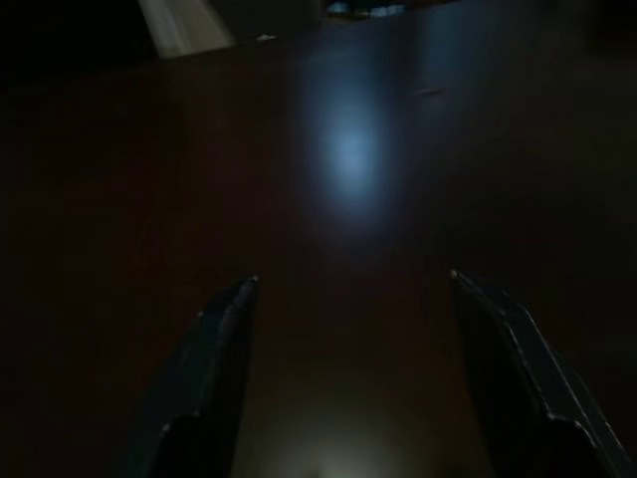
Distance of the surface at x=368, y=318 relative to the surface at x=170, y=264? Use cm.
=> approx 13.9 centimetres
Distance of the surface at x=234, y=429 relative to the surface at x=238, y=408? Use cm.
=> approx 0.4 centimetres
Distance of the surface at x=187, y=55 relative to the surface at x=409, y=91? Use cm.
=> approx 35.7 centimetres
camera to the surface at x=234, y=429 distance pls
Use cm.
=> Close to 8.2 centimetres.
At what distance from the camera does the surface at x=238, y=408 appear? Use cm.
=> Maybe 8.6 centimetres.
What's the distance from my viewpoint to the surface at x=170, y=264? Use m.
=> Close to 0.272 metres.
